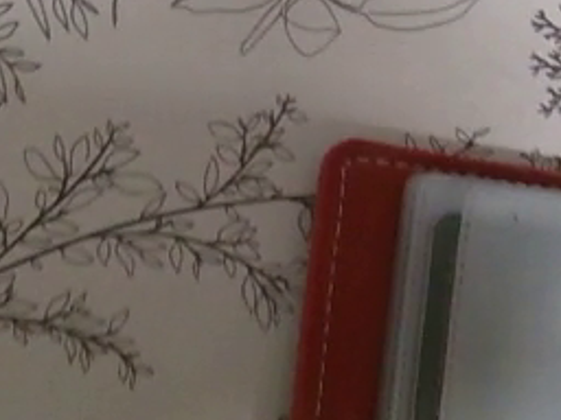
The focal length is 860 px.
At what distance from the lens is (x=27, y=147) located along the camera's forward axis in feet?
0.410

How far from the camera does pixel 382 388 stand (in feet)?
0.438

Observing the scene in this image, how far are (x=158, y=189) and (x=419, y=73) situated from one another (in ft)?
0.151

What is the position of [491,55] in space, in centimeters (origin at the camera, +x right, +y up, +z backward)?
(3.5, 2.6, -14.0)

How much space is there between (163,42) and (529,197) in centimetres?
6.3

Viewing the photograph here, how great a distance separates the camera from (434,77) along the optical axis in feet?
0.454

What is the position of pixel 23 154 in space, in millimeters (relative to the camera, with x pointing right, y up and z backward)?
(-38, 8, -125)

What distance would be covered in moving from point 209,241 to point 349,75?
34mm

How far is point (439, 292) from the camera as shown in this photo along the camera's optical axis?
0.439 ft

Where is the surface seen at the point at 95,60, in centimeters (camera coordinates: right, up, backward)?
(-2.8, 2.3, -12.7)

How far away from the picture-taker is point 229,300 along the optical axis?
0.431 ft

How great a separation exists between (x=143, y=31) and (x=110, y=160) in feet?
0.067

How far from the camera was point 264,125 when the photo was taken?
132 mm

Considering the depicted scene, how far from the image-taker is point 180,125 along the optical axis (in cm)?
13.0

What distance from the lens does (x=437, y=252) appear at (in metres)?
0.134

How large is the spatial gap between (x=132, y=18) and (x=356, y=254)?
5.0cm

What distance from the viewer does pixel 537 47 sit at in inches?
5.60

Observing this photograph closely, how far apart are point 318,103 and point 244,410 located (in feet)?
0.160
